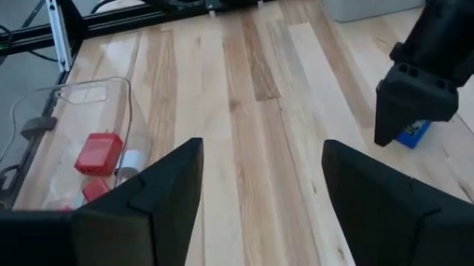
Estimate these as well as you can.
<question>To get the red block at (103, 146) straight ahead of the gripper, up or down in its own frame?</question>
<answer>Down</answer>
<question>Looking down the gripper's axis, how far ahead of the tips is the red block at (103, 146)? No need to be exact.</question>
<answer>Approx. 0.28 m</answer>
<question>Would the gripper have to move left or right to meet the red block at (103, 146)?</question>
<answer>Left</answer>
